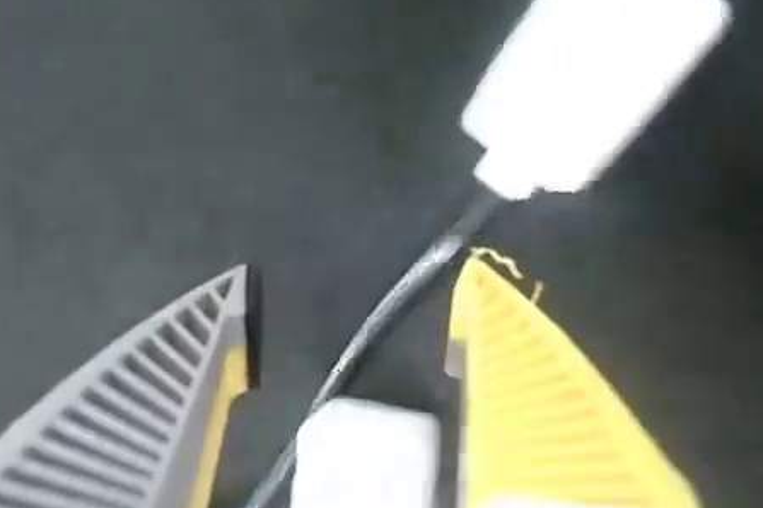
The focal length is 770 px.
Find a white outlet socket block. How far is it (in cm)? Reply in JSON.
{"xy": [598, 53], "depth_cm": 18.4}
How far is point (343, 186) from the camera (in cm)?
21.4
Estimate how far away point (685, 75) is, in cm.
17.9
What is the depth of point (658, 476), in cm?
8.2
